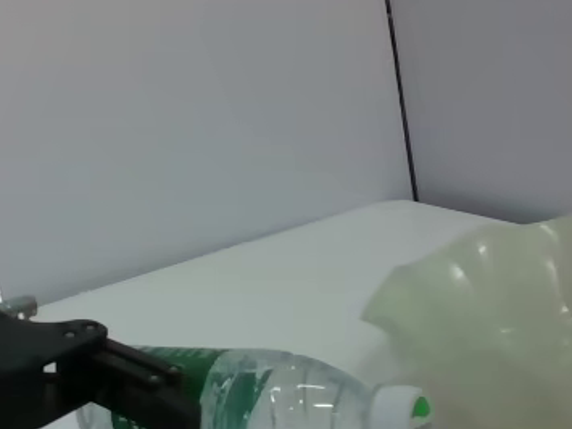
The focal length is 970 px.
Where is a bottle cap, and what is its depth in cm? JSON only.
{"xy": [398, 415], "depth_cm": 41.5}
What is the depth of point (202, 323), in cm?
71.3
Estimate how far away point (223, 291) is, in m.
0.78
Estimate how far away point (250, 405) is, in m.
0.45
